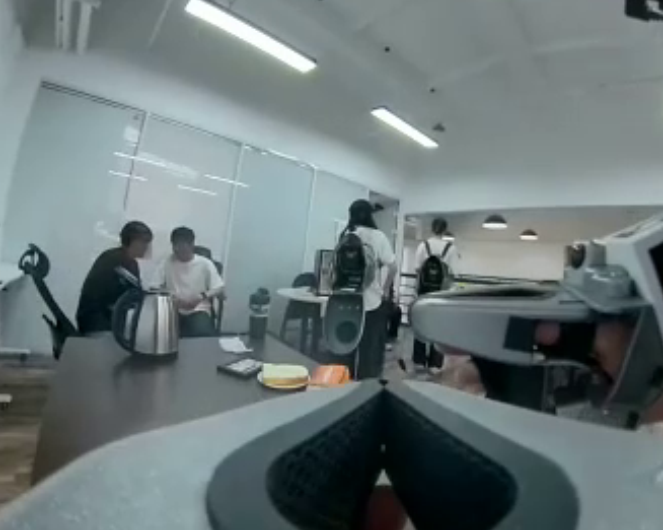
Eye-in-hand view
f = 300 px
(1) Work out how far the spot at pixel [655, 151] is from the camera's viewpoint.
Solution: 261.3 cm.
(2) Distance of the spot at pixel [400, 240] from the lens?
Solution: 545.8 cm.
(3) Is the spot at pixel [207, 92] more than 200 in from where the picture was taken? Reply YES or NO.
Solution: NO.
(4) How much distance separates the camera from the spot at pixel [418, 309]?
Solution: 17.9 cm.
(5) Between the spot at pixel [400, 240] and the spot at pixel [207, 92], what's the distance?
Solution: 386.3 cm.
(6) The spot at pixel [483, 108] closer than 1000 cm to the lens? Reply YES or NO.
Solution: YES.
